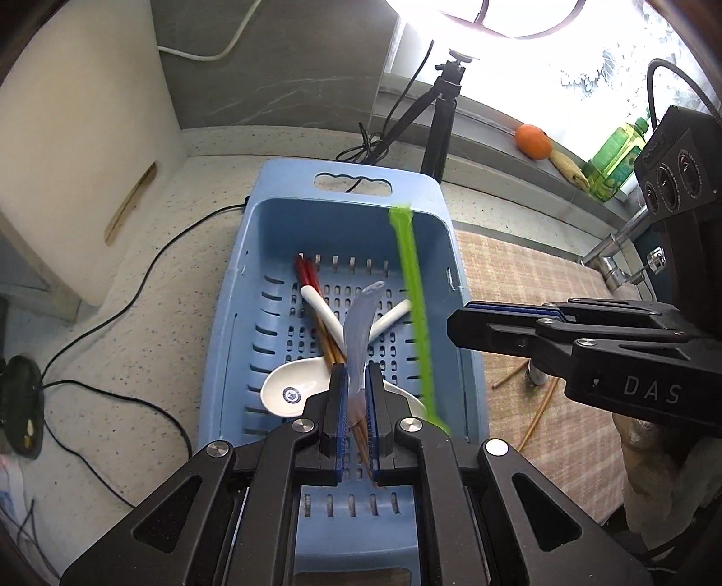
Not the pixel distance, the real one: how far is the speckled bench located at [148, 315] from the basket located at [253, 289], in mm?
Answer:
128 mm or so.
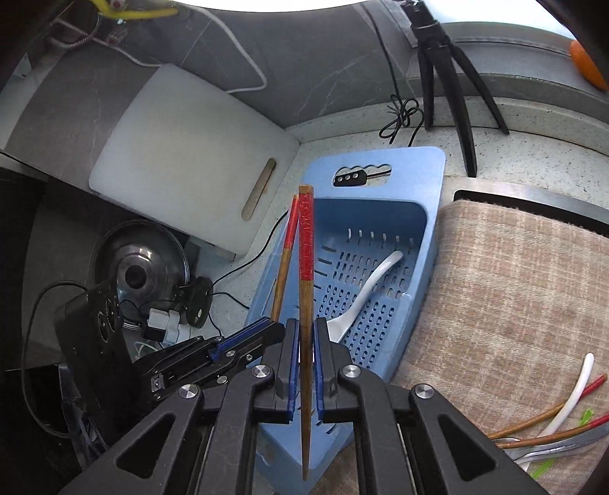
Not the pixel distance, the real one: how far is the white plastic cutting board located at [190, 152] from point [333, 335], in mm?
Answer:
374 mm or so.
